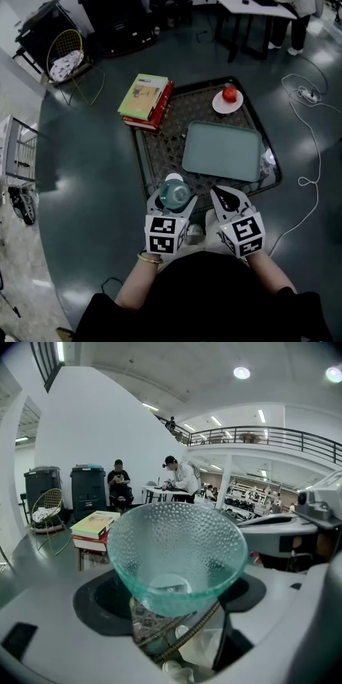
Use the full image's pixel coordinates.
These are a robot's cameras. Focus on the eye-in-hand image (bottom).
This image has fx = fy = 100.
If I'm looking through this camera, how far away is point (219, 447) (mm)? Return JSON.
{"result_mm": 3494}
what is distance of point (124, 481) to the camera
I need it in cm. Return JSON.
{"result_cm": 212.1}
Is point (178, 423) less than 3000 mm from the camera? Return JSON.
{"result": false}
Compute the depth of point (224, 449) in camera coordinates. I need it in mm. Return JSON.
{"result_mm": 3407}
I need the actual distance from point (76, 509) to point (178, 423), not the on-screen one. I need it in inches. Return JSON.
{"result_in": 232.3}
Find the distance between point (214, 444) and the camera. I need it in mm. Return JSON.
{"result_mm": 3619}
